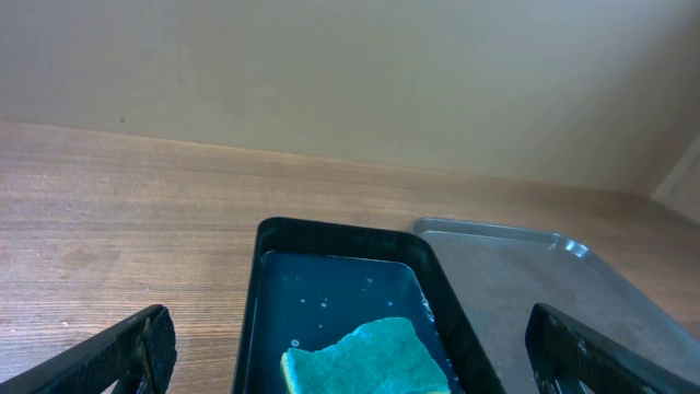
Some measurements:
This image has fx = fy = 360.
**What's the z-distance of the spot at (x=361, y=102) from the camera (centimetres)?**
Approx. 60.2 centimetres

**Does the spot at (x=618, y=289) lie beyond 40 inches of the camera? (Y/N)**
N

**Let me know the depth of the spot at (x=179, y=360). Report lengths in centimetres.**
Approx. 25.5 centimetres

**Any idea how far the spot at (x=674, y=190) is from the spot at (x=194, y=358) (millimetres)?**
Approx. 1108 millimetres

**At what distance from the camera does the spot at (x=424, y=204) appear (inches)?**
Approx. 22.5 inches

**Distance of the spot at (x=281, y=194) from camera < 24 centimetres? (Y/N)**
N

